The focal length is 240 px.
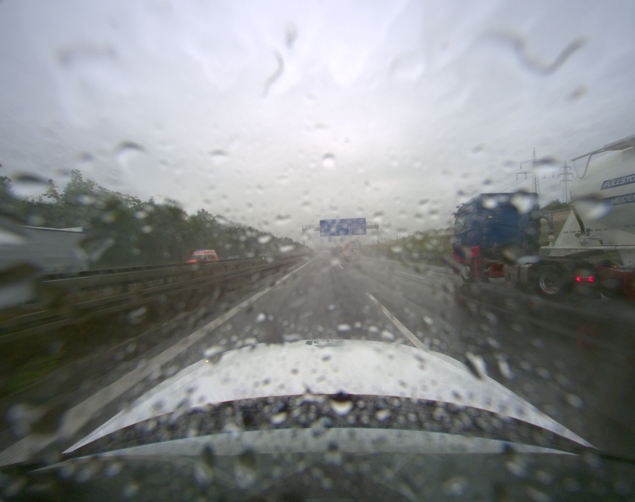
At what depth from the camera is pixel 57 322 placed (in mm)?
3584

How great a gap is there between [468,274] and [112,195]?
4489 centimetres

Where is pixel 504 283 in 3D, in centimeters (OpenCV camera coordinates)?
(644, 119, 841)

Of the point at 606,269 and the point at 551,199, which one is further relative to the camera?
the point at 551,199

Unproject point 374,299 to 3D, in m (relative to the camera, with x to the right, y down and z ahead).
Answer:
(1.63, 1.51, 7.30)

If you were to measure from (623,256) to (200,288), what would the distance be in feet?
38.1

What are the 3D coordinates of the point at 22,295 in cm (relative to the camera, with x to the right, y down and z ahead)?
(-421, 64, 335)

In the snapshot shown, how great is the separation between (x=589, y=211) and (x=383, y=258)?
198ft

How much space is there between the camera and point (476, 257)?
32.3 feet

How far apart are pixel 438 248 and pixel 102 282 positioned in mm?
35436

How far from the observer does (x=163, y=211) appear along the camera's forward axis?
45.8m

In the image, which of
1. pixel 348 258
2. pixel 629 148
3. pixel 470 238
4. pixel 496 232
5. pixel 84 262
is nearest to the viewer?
pixel 629 148

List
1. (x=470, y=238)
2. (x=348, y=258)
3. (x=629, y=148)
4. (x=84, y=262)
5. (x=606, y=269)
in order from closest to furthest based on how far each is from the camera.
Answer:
(x=629, y=148) → (x=606, y=269) → (x=470, y=238) → (x=84, y=262) → (x=348, y=258)

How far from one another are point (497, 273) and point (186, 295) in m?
10.6

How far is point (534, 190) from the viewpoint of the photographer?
29.0ft

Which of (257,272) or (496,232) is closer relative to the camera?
(496,232)

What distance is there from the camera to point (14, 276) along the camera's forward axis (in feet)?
19.0

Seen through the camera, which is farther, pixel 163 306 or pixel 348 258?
pixel 348 258

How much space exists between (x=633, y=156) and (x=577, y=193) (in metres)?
1.22

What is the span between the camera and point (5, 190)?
22.0m

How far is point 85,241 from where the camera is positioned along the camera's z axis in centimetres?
1853

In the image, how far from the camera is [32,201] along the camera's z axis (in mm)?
25997

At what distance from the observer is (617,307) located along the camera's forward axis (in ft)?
17.1
